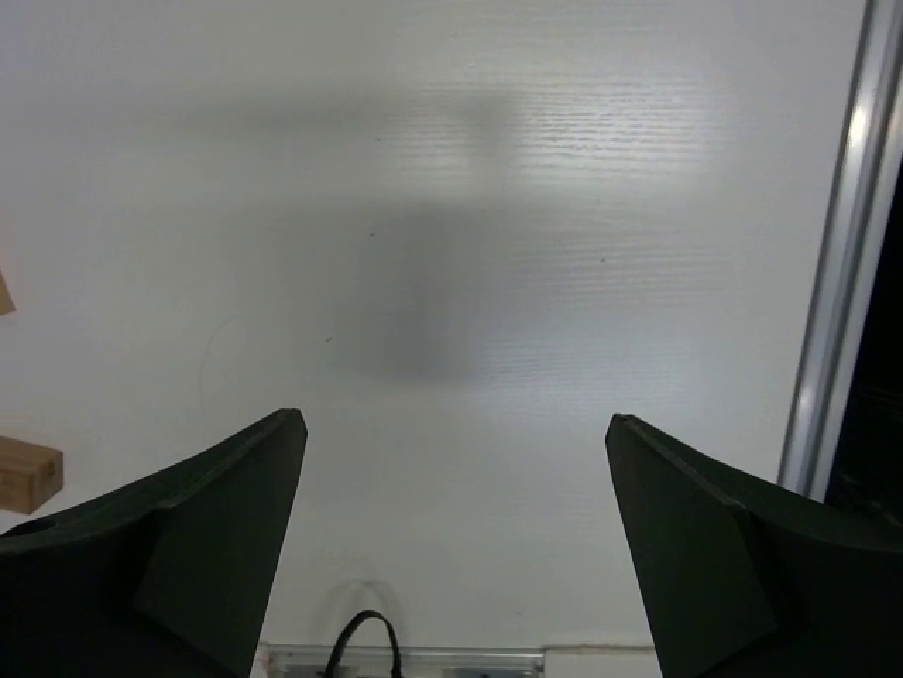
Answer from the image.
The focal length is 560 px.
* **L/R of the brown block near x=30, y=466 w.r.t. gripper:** left
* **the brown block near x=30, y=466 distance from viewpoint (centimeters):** 34
